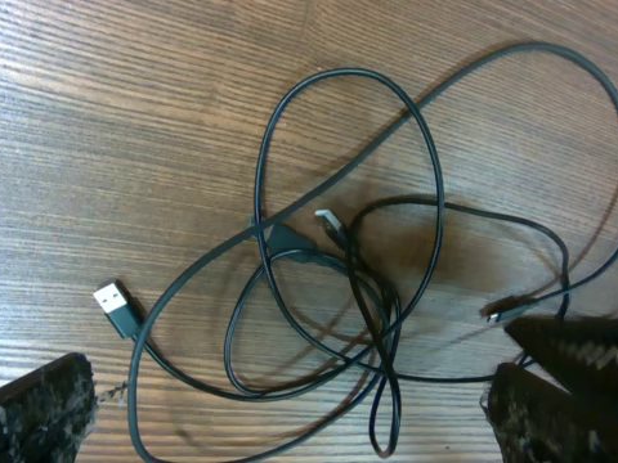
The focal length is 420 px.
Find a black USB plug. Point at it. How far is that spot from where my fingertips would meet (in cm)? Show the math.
Where the fingertips would meet: pixel (292, 380), depth: about 9.5 cm
Black USB plug: pixel (111, 296), depth: about 21.2 cm
Ahead = object depth - fingertip depth = 21.2 - 9.5 = 11.7 cm
Right of the fingertips: about -9.4 cm
Down from the fingertips: about -0.1 cm
Straight-line distance = sqrt(ahead^2 + right^2 + down^2) = sqrt(11.7^2 + (-9.4)^2 + (-0.1)^2) = 15.0 cm
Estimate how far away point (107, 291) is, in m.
0.211
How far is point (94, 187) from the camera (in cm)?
19.6
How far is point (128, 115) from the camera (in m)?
0.192
